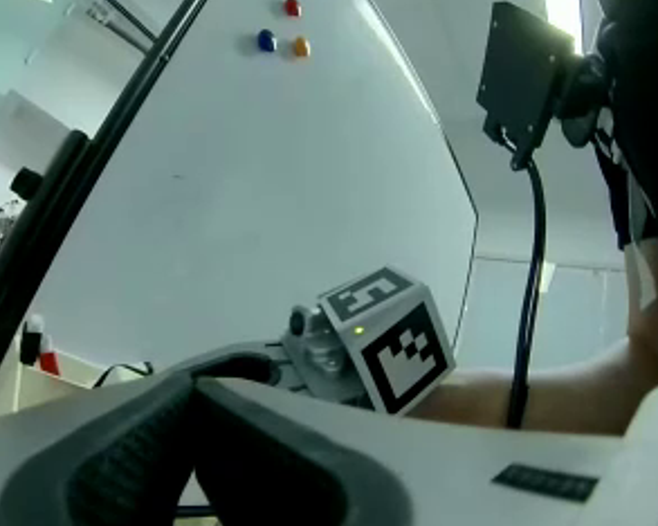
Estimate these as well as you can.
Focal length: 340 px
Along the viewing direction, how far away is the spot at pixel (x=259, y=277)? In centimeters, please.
I'd estimate 38.6 cm.
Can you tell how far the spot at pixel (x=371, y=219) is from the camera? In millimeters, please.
The camera is 594 mm from the spot at pixel (x=371, y=219).
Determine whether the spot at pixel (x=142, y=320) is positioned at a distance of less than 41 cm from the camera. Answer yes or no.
yes
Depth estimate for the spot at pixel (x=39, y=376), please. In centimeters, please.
It's 16.3 cm away.
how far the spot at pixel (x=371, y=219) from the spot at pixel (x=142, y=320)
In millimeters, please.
Looks like 418 mm.
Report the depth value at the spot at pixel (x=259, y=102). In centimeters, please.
It's 35.9 cm away.
